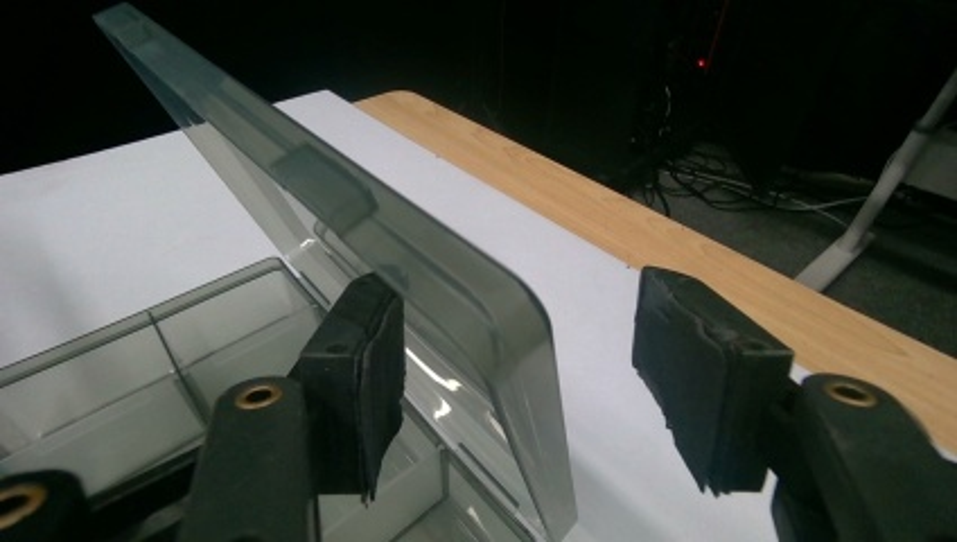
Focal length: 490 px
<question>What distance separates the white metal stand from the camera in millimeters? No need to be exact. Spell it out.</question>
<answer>one thousand three hundred fifty-five millimetres</answer>
